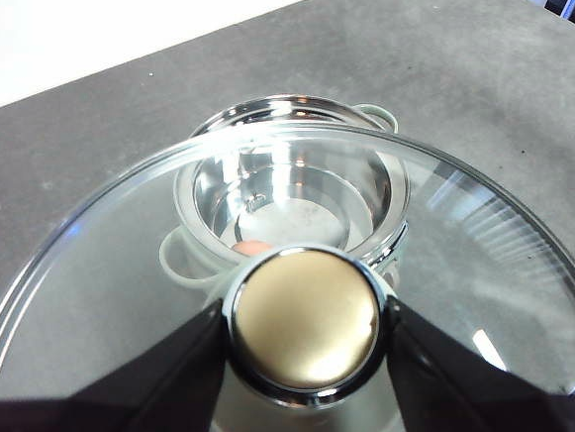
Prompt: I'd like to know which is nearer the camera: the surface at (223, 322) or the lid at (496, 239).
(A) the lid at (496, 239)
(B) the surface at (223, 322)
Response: B

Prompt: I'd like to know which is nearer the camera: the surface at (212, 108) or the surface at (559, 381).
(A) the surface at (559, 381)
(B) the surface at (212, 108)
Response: A

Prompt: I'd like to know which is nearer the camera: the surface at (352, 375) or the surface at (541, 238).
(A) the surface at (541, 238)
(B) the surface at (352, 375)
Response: B

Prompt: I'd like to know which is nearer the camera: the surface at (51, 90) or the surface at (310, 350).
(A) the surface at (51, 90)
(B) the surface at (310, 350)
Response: B

